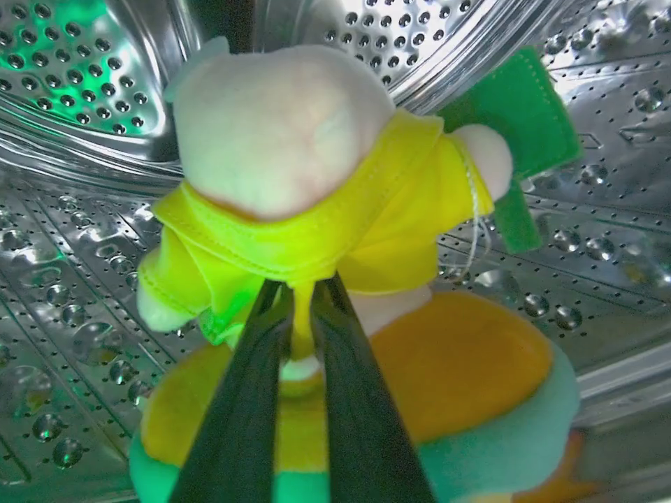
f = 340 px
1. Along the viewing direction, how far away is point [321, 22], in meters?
0.236 meters
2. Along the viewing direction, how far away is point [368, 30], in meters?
0.244 meters
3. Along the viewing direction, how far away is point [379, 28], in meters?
0.244 meters
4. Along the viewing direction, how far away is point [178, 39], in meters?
0.221 meters
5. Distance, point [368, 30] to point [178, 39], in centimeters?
13.5 centimeters
